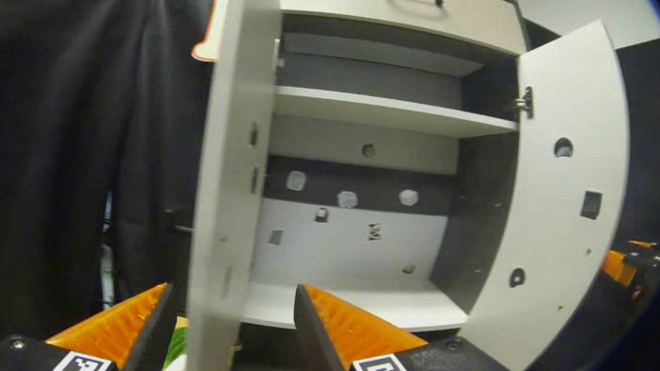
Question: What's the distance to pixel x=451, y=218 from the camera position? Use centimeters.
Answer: From the lens, pixel x=451, y=218 is about 74.4 cm away.

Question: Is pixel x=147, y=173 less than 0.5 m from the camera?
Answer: Nope.

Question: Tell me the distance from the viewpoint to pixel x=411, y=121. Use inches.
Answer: Pixel x=411, y=121 is at a depth of 23.4 in.

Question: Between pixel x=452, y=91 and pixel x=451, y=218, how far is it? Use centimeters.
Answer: Between pixel x=451, y=218 and pixel x=452, y=91, the distance is 36.3 cm.

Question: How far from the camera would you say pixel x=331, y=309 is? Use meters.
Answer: The distance from the camera to pixel x=331, y=309 is 0.125 m.

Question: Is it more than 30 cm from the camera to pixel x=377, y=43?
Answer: Yep.

